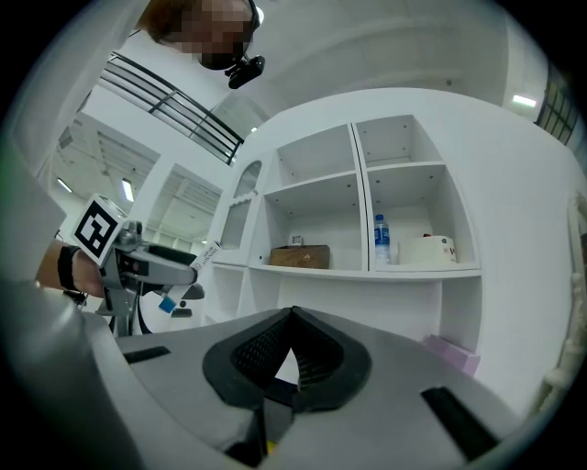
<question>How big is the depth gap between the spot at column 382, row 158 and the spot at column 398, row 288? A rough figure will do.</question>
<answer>roughly 18 cm</answer>
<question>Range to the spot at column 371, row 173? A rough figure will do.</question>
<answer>roughly 39 cm</answer>
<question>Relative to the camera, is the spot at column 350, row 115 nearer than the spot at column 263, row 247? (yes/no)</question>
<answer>no</answer>
